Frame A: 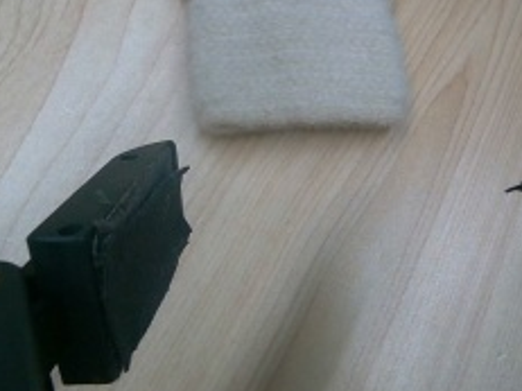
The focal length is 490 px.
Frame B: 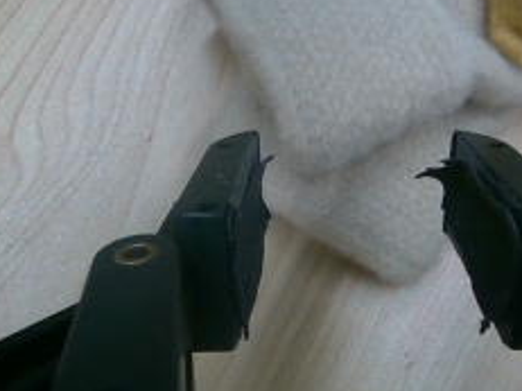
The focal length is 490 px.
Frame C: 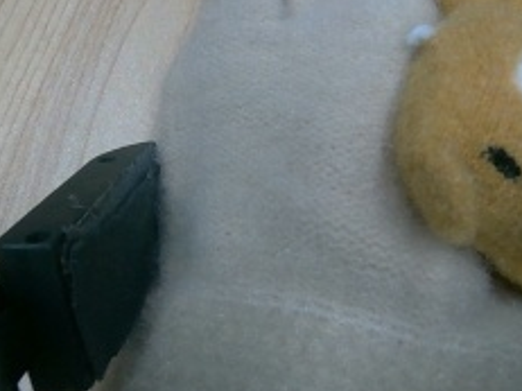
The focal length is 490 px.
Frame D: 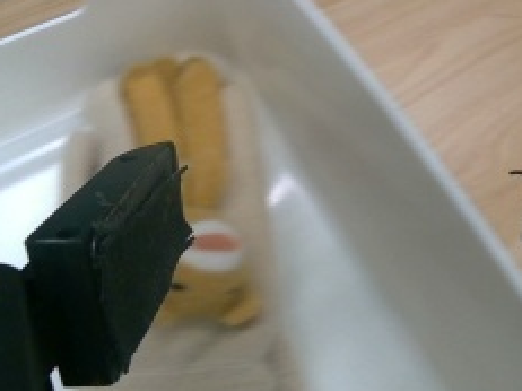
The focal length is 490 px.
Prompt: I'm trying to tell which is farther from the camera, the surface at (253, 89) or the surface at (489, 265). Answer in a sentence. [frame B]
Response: The surface at (253, 89) lies farther out.

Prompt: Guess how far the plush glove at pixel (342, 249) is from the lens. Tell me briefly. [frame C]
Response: About 3.0 inches from the camera.

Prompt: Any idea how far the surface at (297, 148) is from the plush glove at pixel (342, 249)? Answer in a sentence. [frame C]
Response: That's roughly 0.8 inches.

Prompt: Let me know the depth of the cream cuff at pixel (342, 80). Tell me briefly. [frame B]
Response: Depth: 5.2 inches.

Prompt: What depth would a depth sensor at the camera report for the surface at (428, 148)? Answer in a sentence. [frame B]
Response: The depth is 5.2 inches.

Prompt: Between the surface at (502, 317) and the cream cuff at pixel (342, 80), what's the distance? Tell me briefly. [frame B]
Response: Best guess: 3.0 inches.

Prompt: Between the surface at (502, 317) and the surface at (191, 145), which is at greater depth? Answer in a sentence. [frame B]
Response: That would be the surface at (191, 145).

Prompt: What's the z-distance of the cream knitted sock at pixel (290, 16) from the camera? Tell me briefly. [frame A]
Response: 6.5 inches.

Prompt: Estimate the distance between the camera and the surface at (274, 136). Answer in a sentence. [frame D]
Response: The camera is 10.3 inches from the surface at (274, 136).

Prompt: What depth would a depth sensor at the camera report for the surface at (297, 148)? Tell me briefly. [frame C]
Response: Roughly 3.3 inches from the viewpoint.

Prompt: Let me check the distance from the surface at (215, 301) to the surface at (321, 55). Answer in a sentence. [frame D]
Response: It comes to 5.6 inches.

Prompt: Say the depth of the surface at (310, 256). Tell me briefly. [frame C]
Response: 3.0 inches.

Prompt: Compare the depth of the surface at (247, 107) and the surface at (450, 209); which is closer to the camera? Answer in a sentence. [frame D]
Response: The surface at (450, 209) is closer to the camera.

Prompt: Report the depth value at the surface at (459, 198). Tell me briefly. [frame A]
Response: Roughly 6.6 inches from the viewpoint.

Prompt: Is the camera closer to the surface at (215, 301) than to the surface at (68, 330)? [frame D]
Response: no

